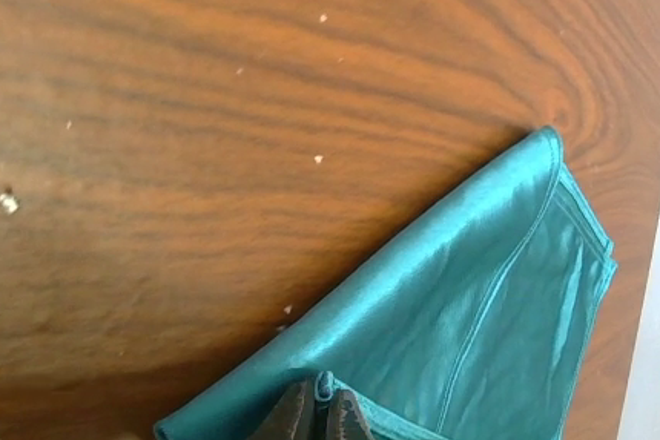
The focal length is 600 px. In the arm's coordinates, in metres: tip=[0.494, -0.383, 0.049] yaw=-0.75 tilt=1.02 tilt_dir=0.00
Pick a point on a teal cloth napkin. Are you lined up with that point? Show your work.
Teal cloth napkin: pixel (456, 334)
Where the gripper would land if lowered vertically: (274, 385)
Error right in the image: about 0.111 m
Error up in the image: about -0.012 m, ignoring height (the point only appears above the landing spot because of the viewpoint)
Image right, in the arm's axes = (cos(yaw), sin(yaw)) = (cos(-0.75), sin(-0.75)) = (0.732, -0.682)
Image up, in the arm's axes = (-sin(yaw), cos(yaw)) = (0.682, 0.732)
Move = error right * image right + error up * image up = 0.111 * (0.732, -0.682) + (-0.012) * (0.682, 0.732) = (0.073, -0.084) m
Target = tip + move = (0.494, -0.383) + (0.073, -0.084) = (0.567, -0.467) m
Length of the move = sqrt(0.073^2 + (-0.084)^2) = 0.111 m
Lined up (within 0.02 m)? 0.111 >= 0.02, so no
